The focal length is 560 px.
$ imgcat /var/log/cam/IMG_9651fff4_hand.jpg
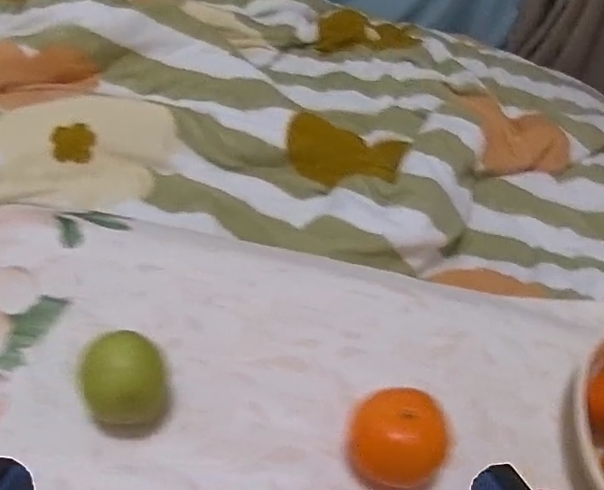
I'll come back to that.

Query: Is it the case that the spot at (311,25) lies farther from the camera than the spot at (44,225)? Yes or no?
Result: yes
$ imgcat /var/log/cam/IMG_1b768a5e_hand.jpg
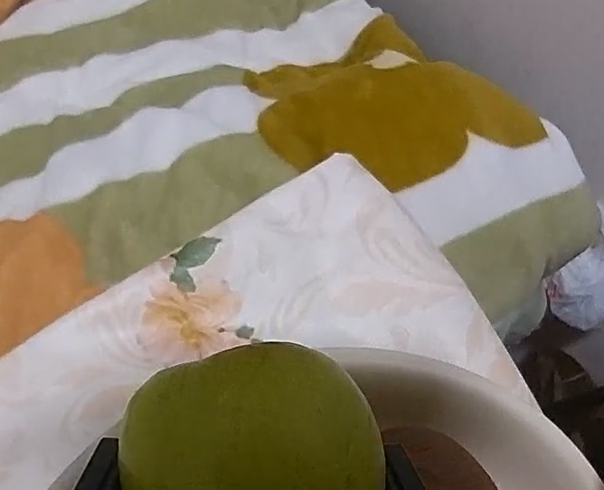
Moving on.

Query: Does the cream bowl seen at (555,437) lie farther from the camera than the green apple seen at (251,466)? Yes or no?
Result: yes
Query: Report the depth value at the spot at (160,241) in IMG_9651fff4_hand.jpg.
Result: It's about 40.7 centimeters away.
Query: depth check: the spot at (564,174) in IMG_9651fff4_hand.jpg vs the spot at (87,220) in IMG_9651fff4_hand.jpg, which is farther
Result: Farther: the spot at (564,174) in IMG_9651fff4_hand.jpg
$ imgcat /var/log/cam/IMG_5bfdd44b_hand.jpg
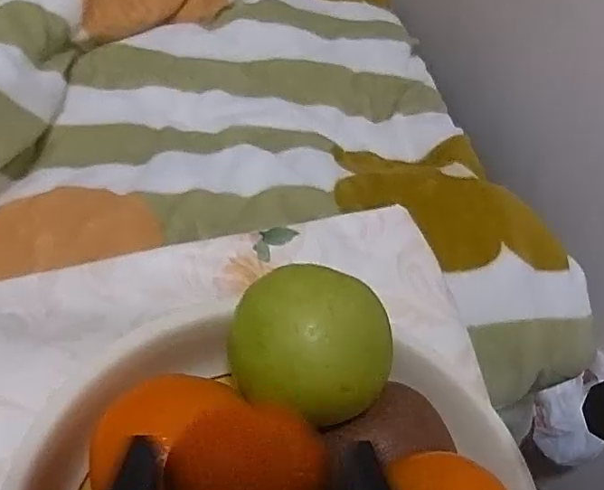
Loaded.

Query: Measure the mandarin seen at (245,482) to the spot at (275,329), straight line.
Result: The distance is about 5.3 centimeters.
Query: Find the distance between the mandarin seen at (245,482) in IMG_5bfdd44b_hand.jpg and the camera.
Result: I'd estimate 11.8 centimeters.
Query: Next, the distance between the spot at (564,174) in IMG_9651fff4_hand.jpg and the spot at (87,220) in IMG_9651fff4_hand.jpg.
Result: Roughly 80.5 centimeters.
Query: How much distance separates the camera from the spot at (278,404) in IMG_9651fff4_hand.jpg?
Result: 32.5 centimeters.
